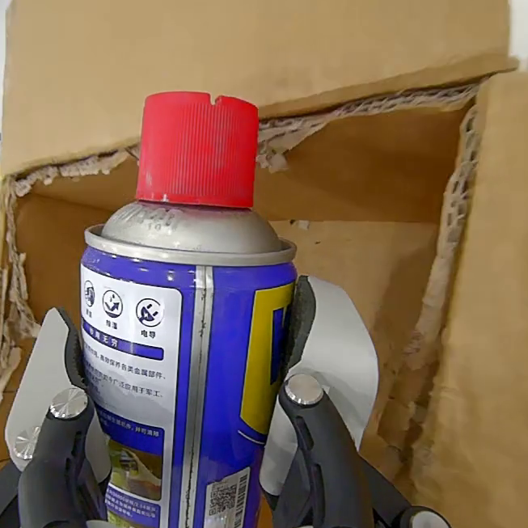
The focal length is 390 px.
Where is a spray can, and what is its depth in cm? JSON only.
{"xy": [187, 279], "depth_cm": 9.0}
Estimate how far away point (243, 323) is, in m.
0.10
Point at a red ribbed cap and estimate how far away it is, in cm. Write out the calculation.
Location: (197, 154)
Edge pixels: (140, 144), (256, 153)
Span in pixels = sqrt((256 - 140)^2 + (153 - 144)^2) = 116 px
Actual span: about 3.0 cm
Depth = focal length * actual span / span in pixels = 390 * 3.0 / 116 = 10.1 cm
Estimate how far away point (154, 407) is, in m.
0.10
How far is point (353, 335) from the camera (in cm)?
9.4
